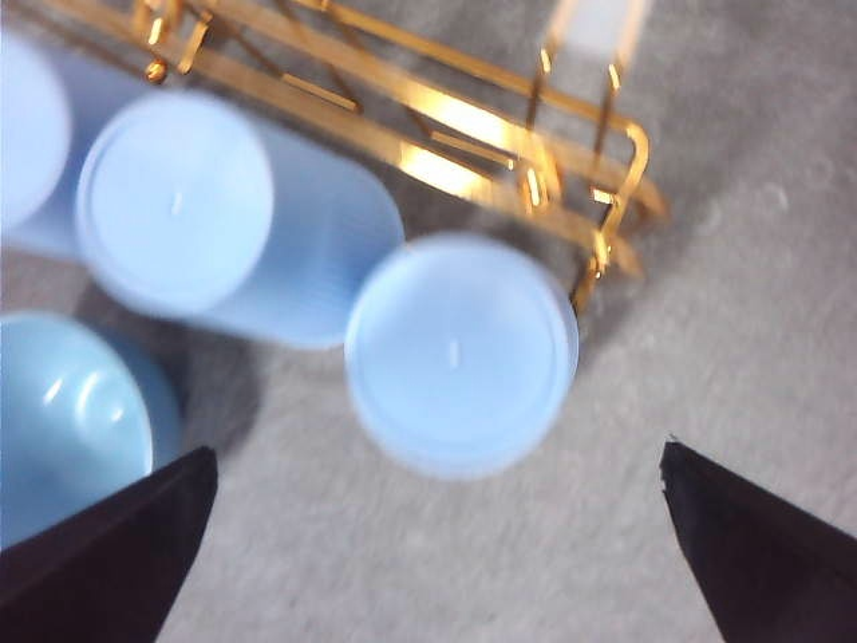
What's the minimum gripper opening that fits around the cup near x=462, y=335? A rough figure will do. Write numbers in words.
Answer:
six centimetres
